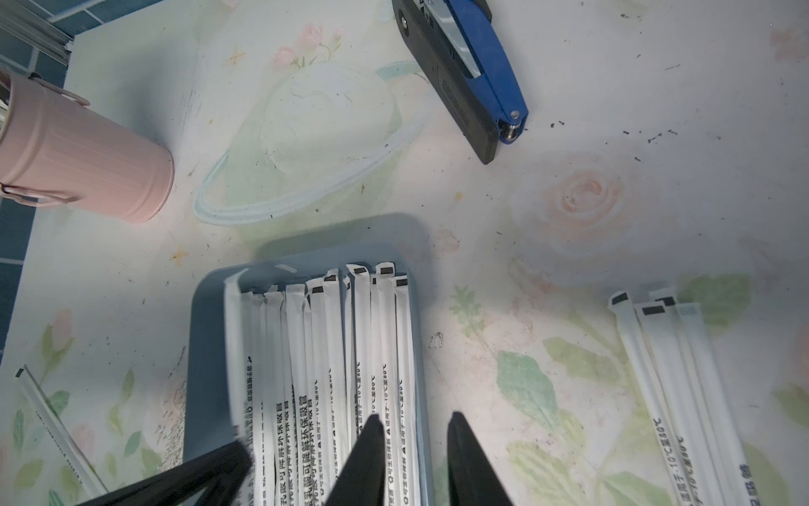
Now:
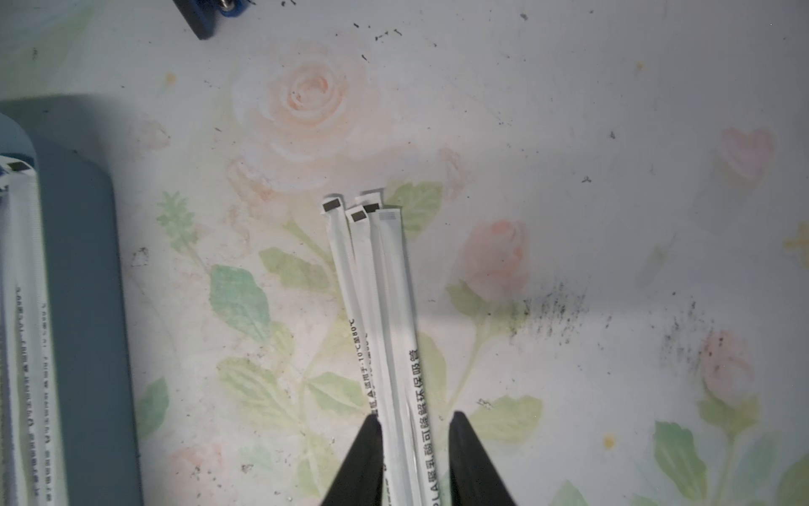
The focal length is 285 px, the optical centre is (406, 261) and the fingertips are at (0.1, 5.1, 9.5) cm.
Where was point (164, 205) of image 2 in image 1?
[456, 297]
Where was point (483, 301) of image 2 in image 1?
out of view
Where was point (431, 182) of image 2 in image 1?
[733, 274]
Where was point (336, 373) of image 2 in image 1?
[636, 474]
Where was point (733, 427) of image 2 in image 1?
out of view
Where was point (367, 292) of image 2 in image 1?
[676, 392]
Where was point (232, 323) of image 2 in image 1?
[520, 407]
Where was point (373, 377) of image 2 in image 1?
[697, 490]
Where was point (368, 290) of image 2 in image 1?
[677, 390]
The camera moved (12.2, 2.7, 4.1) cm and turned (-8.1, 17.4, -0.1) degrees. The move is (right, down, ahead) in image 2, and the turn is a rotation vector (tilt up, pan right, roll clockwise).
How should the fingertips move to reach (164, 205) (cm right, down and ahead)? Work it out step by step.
Same point in image 1: (456, 297)
Lens distortion: small
Without the rotation = (456, 297) rotated by (8.1, -17.4, 0.1) degrees = (369, 256)
Parallax in x = 369 − 164 = 205 px
Pixels from centre = 369 − 406 = -37 px
Depth = (focal length × move right − pixels from centre × move ahead) ÷ parallax = (285 × 12.2 − (-37) × 4.1) ÷ 205 = (3477 − (-151.7)) ÷ 205 = 3628.7 ÷ 205 = 17.7 cm
Right of the camera ≈ -15.1 cm
Down from the camera ≈ -3.3 cm
Offset = (right, down, depth) − fingertips = (-15.1, -3.3, 17.7) − (0.1, 5.1, 9.5) = (-15.2, -8.4, 8.2) cm
Between the fingers? no
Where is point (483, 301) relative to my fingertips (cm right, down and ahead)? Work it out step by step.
Same point in image 1: out of view, so can't triangulate
Depth by eye ≈ 17.9 cm
Right of the camera = (x − centre x) × depth ÷ focal length = (483 − 406) × 17.9 ÷ 285 = 4.8 cm
Down from the camera = (y − centre y) × depth ÷ focal length = (301 − 261) × 17.9 ÷ 285 = 2.5 cm
Offset = (right, down, depth) − fingertips = (4.8, 2.5, 17.9) − (0.1, 5.1, 9.5) = (4.7, -2.6, 8.4) cm
Between the fingers? no
